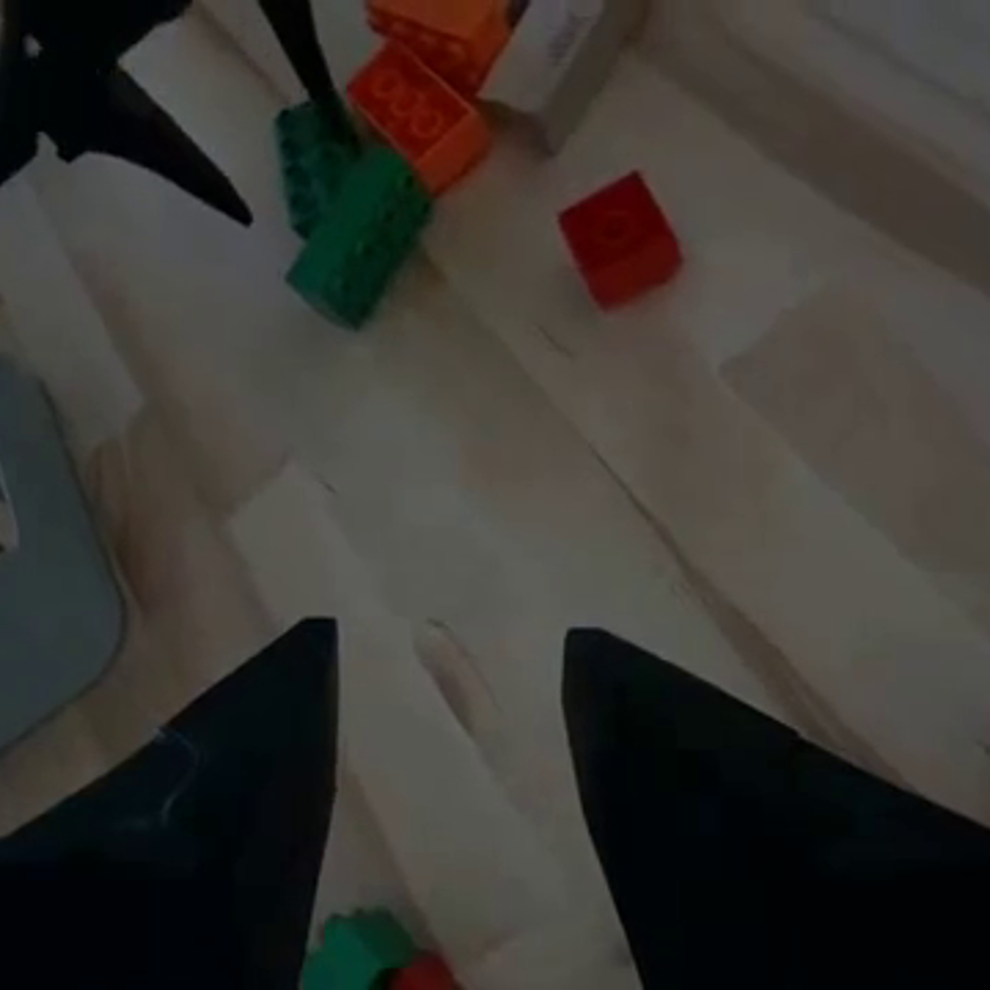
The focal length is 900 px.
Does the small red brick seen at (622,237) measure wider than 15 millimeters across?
Yes.
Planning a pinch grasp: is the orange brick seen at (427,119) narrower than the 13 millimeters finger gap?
No.
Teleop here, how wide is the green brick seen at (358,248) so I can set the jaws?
Something like 38 millimeters.
